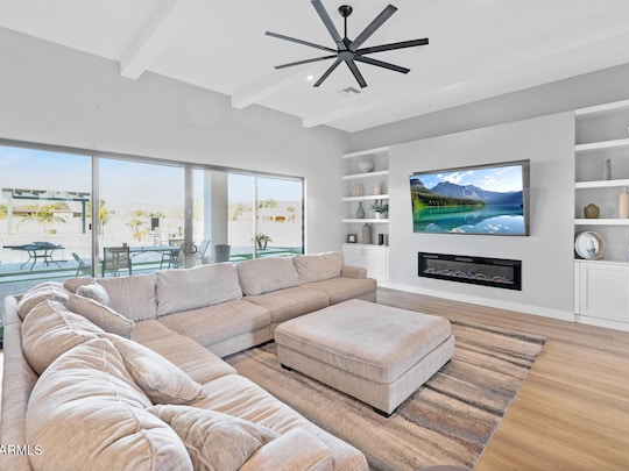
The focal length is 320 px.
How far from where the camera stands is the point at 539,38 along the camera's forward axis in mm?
3200

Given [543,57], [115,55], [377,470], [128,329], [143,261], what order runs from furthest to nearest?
[143,261] → [115,55] → [543,57] → [128,329] → [377,470]

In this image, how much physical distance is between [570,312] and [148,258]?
5.70m

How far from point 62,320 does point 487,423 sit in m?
2.48

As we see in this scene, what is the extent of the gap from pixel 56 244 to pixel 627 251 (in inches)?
273

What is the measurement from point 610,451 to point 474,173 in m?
3.71

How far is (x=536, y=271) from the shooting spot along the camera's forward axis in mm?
4211

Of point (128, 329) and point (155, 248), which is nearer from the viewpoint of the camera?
point (128, 329)

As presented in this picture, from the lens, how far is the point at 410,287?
566cm

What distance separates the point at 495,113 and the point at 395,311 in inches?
150

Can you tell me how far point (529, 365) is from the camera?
273 centimetres

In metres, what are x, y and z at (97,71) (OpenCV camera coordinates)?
(-2.51, -1.91, 3.88)

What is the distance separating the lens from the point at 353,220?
264 inches

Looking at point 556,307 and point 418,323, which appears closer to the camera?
point 418,323

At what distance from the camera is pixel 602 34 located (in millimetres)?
2886

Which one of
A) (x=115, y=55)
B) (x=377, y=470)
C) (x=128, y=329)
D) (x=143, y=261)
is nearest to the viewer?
(x=377, y=470)

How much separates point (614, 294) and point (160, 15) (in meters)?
5.67

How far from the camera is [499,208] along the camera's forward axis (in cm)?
444

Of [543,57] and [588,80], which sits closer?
[543,57]

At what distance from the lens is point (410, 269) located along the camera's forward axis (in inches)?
222

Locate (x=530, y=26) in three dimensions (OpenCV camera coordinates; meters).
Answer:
(2.15, -2.08, 3.01)

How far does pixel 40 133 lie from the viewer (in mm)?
3591

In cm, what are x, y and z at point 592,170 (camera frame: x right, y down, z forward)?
(371, -87, 398)
